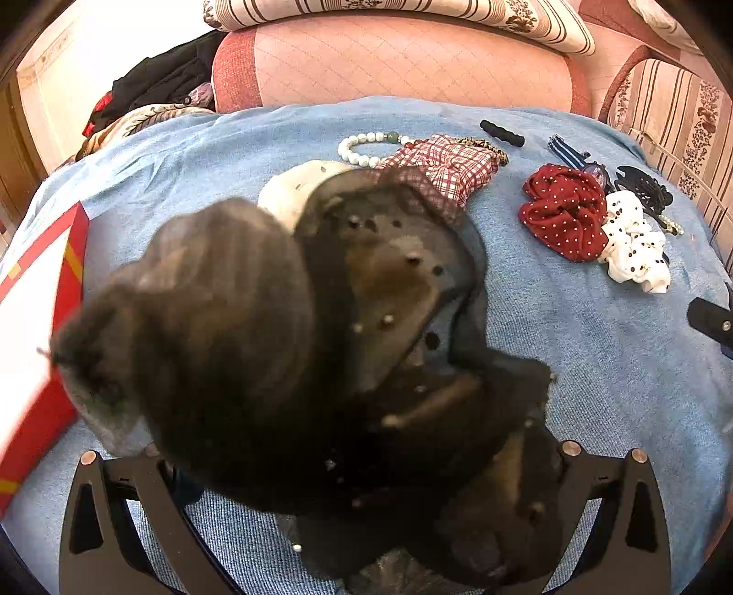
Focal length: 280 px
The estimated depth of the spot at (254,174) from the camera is 8 inches.
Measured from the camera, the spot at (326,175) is 5 inches away.
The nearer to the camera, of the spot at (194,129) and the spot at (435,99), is the spot at (194,129).
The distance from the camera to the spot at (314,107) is 12 inches.
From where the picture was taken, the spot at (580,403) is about 4 inches away.
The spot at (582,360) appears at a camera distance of 4 inches.
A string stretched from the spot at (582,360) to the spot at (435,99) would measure 19 inches.
